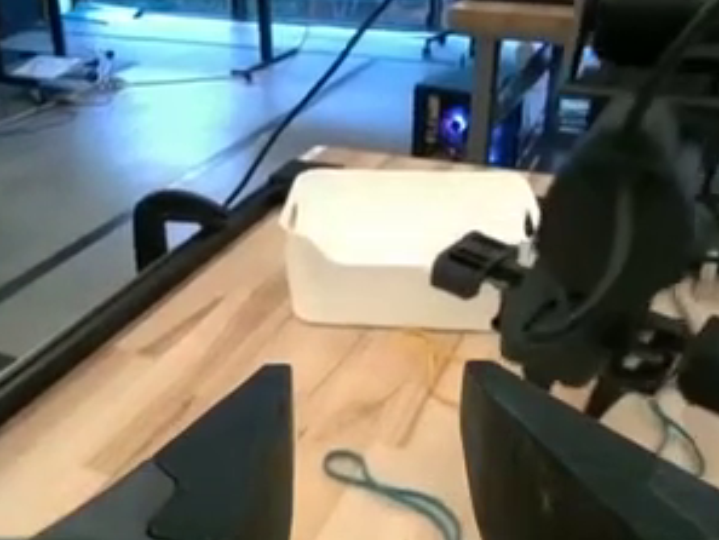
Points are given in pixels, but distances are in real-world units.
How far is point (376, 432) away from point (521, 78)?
246.3cm

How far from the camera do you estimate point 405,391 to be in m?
0.54

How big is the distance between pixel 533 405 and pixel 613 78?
0.30m

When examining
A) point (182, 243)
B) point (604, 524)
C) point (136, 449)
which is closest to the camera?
point (604, 524)

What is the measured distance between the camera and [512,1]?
2.08 metres

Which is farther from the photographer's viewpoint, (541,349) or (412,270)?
(412,270)

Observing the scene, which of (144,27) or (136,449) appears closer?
(136,449)

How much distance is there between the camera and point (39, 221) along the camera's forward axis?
110.62 inches

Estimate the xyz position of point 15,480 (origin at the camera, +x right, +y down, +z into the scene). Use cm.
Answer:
(-20.3, 12.4, 45.0)

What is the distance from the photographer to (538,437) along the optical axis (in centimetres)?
8.3

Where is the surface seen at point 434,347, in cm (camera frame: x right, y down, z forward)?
(5.4, 5.7, 58.6)

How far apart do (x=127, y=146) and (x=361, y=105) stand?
1.23m

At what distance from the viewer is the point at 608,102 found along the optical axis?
0.34 m

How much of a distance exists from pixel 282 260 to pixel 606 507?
0.65 m

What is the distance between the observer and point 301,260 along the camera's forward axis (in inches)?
23.30

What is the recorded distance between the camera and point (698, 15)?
321mm

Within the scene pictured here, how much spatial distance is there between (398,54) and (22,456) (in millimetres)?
4702

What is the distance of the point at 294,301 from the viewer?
617 millimetres

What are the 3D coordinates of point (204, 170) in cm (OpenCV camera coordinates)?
(-66.1, -42.1, 329.5)

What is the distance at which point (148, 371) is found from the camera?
1.807ft

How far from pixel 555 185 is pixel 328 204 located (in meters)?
0.36

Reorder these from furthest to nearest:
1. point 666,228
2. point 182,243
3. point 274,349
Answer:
point 182,243 → point 274,349 → point 666,228

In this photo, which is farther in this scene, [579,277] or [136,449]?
[136,449]
